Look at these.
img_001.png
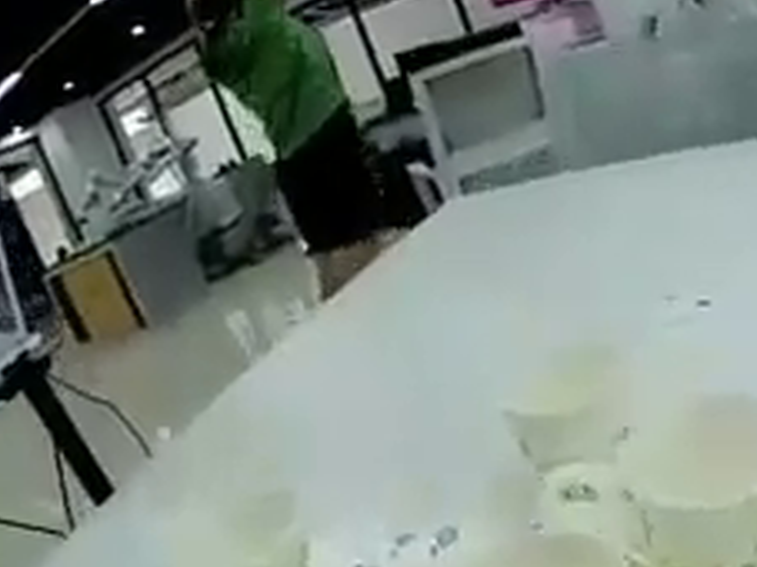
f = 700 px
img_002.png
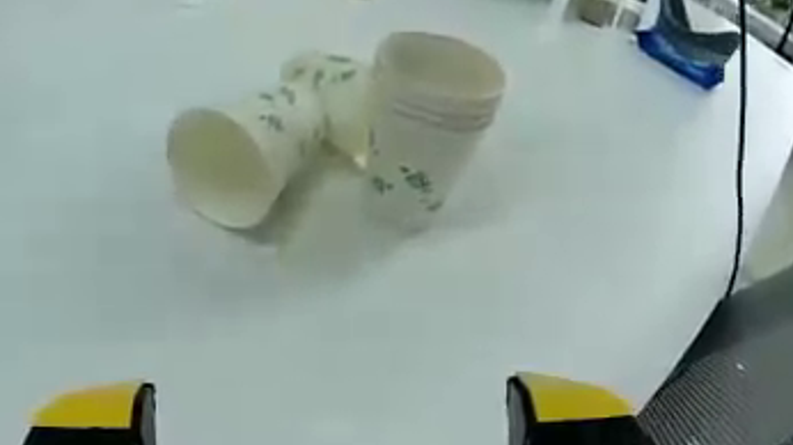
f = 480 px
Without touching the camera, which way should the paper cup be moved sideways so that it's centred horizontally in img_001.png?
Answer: left
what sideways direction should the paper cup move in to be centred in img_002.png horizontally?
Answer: right
